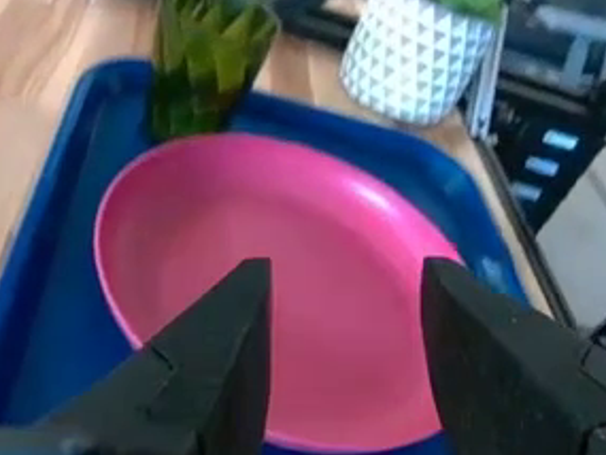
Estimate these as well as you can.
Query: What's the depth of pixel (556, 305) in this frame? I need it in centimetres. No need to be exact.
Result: 56 cm
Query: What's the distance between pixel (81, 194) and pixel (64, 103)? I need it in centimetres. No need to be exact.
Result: 11 cm
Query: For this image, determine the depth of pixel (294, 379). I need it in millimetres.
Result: 396 mm
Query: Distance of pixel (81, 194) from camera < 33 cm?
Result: no
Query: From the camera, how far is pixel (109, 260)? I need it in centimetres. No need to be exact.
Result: 39 cm
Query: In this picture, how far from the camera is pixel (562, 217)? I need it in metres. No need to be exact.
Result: 2.64 m
